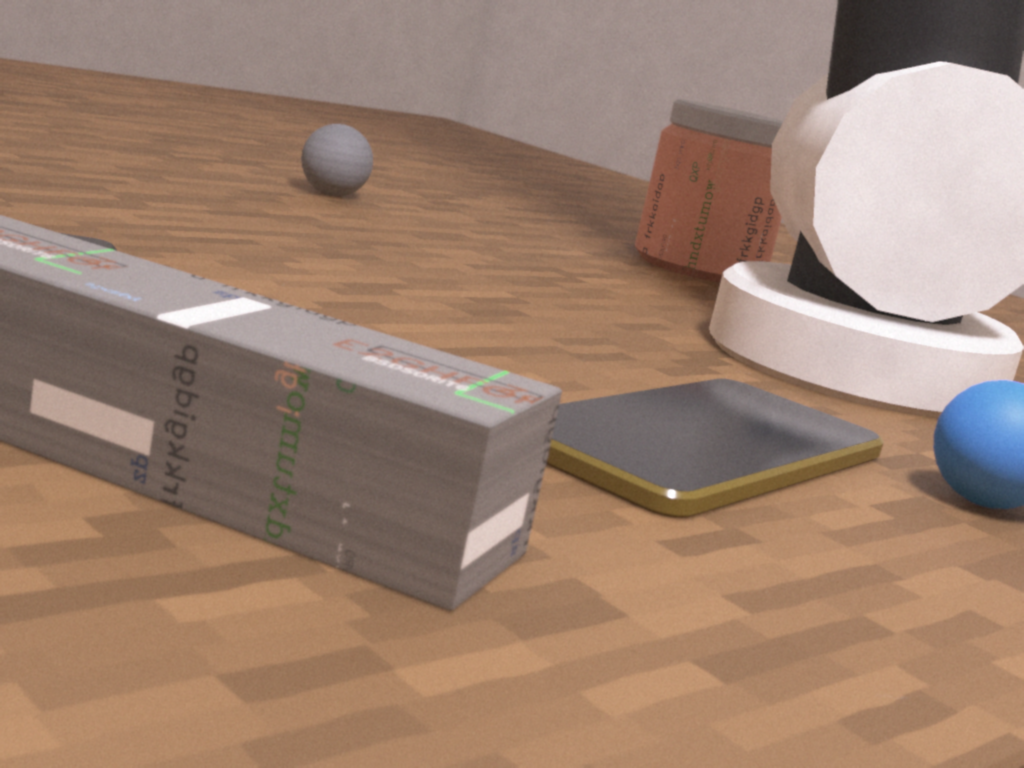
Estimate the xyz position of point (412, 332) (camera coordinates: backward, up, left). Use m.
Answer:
(-0.525, 0.020, 0.039)

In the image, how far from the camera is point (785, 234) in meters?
1.100

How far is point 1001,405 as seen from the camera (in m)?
0.436

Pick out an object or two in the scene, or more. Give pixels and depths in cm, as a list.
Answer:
- phone [701,445]: 42.6 cm

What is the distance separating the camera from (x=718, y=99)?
3737mm

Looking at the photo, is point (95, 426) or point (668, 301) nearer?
point (95, 426)

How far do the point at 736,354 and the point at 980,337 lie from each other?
0.104 metres

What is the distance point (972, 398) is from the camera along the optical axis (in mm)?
444

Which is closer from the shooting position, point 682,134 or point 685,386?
point 685,386

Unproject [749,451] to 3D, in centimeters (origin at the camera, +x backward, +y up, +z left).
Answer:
(-43.1, -2.2, -7.6)

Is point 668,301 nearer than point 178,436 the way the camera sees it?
No

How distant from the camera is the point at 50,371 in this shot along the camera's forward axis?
0.322 metres

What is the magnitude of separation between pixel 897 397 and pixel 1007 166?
0.103 meters

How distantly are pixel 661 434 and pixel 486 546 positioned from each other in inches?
5.54

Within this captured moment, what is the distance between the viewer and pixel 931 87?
538mm

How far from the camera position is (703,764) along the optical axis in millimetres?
251

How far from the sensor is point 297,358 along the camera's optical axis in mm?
297

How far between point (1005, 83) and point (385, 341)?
0.329 m
